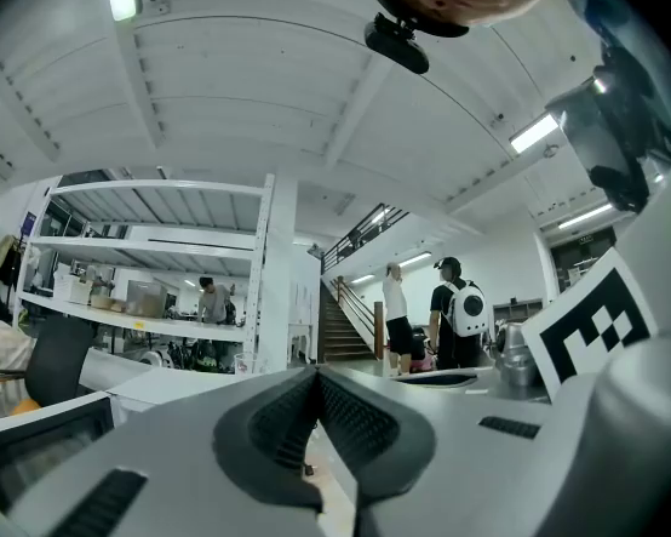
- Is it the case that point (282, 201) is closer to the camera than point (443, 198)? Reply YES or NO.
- YES
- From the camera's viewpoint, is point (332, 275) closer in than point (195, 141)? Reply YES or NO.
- NO
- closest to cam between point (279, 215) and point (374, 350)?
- point (279, 215)
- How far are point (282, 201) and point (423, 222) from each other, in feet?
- 9.1 feet
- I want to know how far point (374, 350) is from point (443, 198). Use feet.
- 10.4 feet
